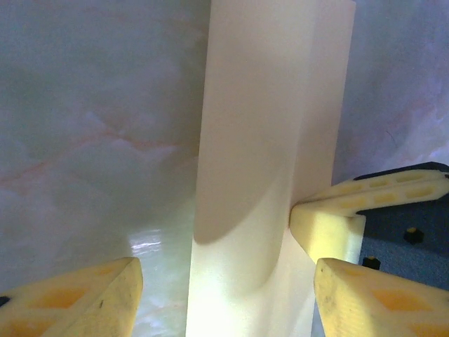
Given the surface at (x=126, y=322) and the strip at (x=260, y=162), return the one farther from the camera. strip at (x=260, y=162)
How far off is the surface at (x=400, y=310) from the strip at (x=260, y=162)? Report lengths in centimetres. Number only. 6.8
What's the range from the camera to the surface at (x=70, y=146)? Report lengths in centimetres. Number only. 8.2
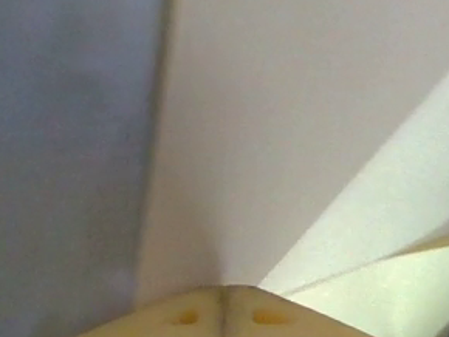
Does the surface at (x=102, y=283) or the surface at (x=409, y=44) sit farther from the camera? surface at (x=409, y=44)
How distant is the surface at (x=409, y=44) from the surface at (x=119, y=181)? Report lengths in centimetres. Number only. 6.3
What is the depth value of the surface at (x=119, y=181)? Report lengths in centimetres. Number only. 7.6
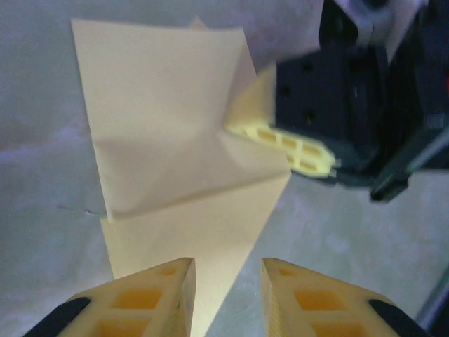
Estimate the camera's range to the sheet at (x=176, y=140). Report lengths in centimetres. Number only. 15.7
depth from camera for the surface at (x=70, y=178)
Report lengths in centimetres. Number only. 13.1
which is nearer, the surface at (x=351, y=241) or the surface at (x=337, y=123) surface at (x=337, y=123)
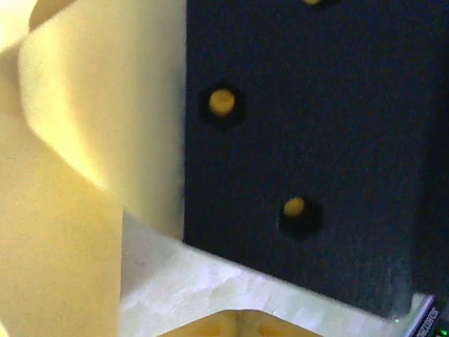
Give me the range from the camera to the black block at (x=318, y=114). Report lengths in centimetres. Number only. 4.4
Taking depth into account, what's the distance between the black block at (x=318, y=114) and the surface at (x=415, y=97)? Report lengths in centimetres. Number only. 1.0
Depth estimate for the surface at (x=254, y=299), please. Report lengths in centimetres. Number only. 14.3
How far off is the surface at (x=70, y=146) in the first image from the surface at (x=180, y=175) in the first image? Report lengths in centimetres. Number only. 3.7
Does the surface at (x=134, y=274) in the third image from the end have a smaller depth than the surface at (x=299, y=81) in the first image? yep
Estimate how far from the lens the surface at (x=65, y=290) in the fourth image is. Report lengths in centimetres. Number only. 8.9
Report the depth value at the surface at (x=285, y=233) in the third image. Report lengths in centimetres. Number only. 18.9
